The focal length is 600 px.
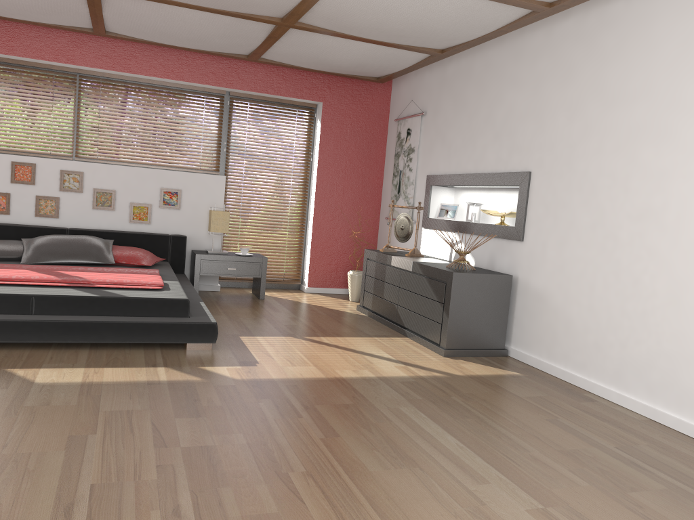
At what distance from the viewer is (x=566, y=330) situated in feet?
12.9

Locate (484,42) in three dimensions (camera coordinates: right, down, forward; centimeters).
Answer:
(107, -169, 467)

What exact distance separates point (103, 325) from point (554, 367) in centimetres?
290

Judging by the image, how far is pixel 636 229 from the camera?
345cm

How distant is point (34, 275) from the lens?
3.99 m

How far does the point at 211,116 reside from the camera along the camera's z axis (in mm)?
6335

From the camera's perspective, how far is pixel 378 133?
681cm

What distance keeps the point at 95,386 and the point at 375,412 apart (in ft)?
4.59

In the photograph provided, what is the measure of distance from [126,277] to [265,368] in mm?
1414

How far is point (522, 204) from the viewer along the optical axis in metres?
4.42

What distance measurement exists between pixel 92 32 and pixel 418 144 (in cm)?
321

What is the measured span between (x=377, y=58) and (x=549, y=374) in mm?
3102

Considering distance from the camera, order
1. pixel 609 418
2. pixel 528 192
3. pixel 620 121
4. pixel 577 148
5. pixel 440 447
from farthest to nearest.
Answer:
pixel 528 192 → pixel 577 148 → pixel 620 121 → pixel 609 418 → pixel 440 447

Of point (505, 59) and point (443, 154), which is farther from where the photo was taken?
point (443, 154)

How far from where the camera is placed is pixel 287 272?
22.6 feet

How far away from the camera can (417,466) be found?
2396mm

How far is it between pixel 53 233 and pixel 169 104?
1762 mm

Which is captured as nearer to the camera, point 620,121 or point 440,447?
point 440,447

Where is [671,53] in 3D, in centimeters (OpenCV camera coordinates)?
(177, -113, 328)

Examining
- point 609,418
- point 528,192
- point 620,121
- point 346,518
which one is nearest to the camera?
point 346,518

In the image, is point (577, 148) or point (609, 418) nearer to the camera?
point (609, 418)

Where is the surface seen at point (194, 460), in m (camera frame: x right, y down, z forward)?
(-0.58, 0.76, 2.28)

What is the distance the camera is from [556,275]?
13.3 ft
